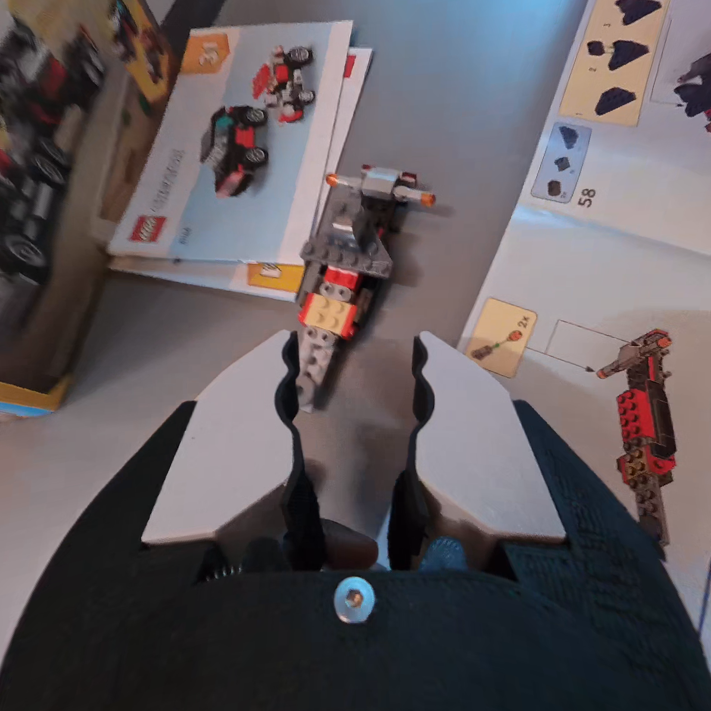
1. i need the depth for the lego box at pixel (x=29, y=198)
Roughly 17.1 centimetres from the viewpoint.
2. Does the spot at pixel (x=285, y=306) lie beyond 50 centimetres of the camera? Yes or no?
No
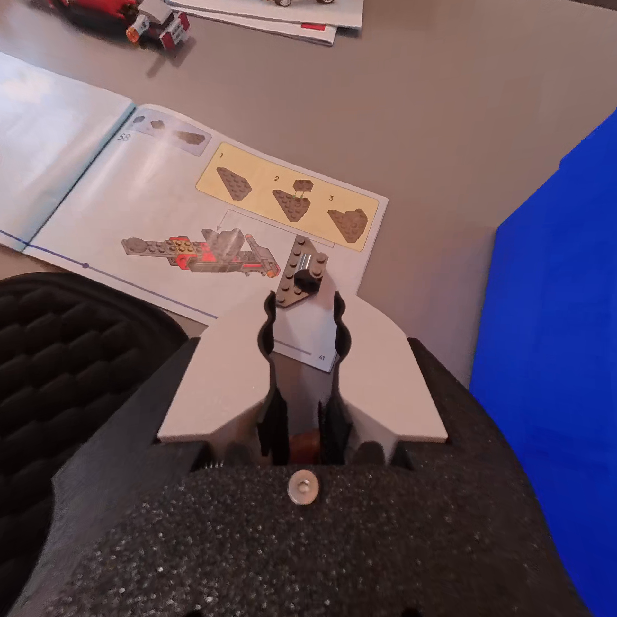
3. i need the depth for the grey wedge plate at pixel (x=293, y=267)
Roughly 15.8 centimetres from the viewpoint.
4. Does the open instruction booklet at pixel (x=140, y=207) lie beyond 30 centimetres of the camera? Yes or no?
No
